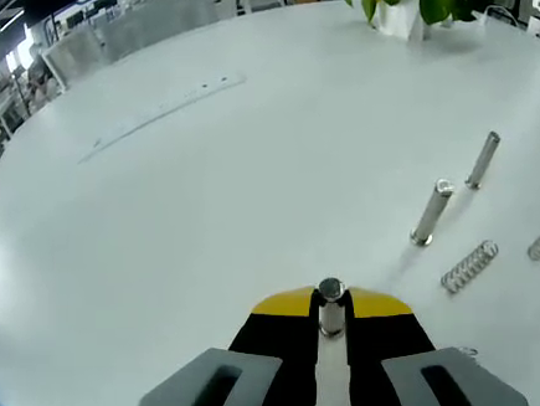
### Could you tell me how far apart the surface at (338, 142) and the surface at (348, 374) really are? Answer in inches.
8.4 in

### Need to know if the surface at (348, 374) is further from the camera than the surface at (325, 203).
No

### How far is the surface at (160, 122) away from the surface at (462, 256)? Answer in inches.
15.4 in

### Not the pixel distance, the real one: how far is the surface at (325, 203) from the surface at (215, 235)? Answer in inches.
3.7 in

